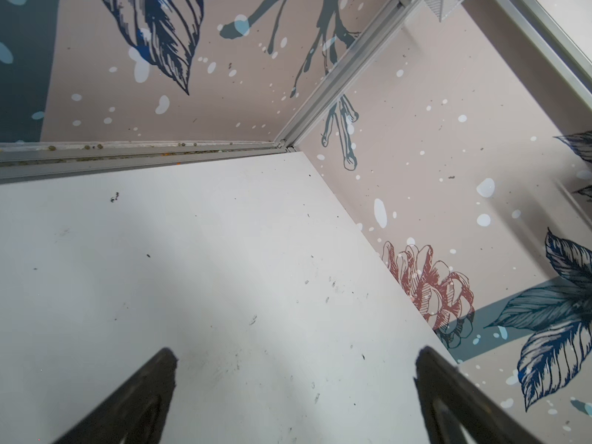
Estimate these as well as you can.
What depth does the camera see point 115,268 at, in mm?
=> 194 millimeters
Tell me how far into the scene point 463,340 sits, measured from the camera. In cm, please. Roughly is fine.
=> 57 centimeters
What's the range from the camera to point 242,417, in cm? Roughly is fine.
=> 20 centimeters
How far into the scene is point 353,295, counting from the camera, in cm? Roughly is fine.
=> 41 centimeters
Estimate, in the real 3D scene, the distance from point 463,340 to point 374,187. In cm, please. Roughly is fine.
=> 38 centimeters
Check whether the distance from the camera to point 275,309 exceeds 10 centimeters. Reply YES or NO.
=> YES
